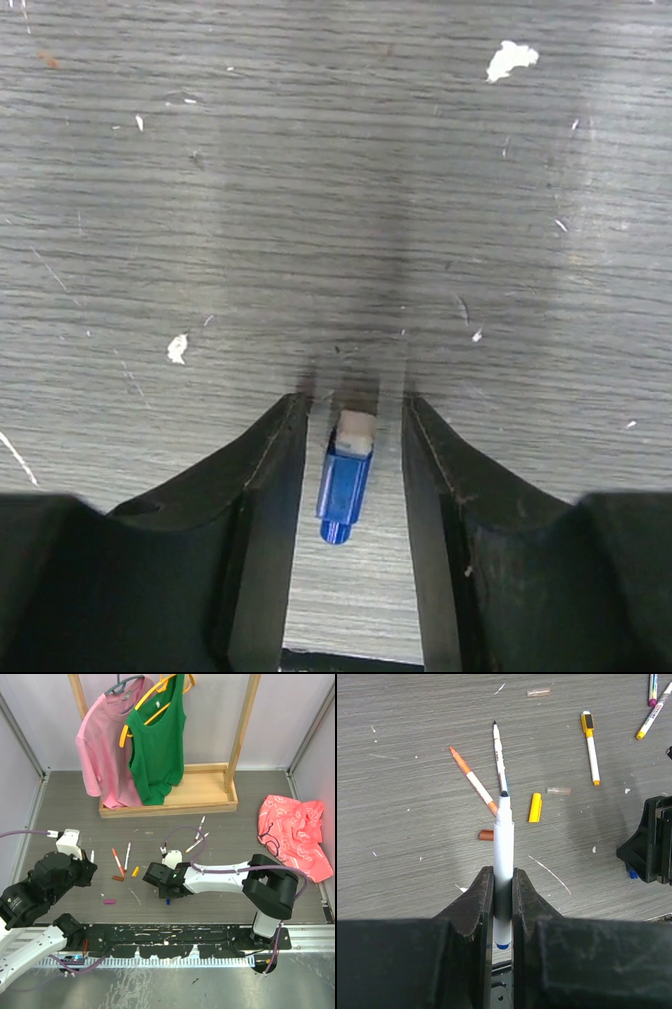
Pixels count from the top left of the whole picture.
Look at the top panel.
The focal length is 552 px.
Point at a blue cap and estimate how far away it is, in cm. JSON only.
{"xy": [345, 483], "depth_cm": 15.1}
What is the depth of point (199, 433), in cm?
15.9
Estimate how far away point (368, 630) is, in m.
0.188
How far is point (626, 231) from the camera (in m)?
0.126
